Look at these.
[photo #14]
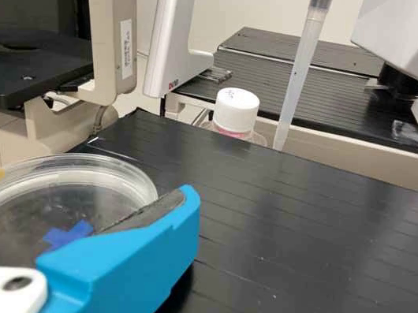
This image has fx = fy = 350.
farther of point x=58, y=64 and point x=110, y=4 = point x=58, y=64
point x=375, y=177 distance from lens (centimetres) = 34.5
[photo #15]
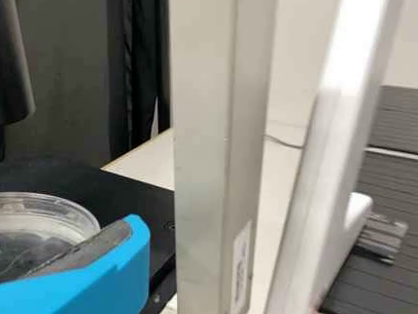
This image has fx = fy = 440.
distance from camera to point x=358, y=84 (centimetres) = 18.3
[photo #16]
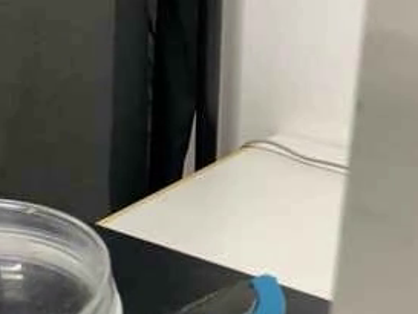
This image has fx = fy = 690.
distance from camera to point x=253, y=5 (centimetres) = 85.4
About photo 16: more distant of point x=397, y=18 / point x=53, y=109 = point x=53, y=109
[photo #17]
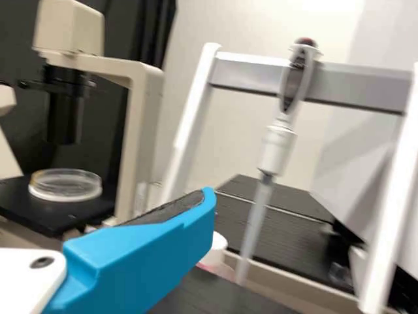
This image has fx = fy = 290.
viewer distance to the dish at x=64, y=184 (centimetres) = 43.6
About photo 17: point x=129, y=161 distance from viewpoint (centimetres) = 36.6
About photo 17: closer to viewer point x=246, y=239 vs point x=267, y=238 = point x=246, y=239
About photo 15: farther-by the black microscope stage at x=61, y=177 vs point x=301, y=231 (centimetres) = 12.2
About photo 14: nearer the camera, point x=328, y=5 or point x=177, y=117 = point x=328, y=5
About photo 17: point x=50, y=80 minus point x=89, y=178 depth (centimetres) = -8.0
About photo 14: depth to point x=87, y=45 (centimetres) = 40.5
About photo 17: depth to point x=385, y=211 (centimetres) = 32.0
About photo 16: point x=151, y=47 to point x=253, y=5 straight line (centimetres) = 13.8
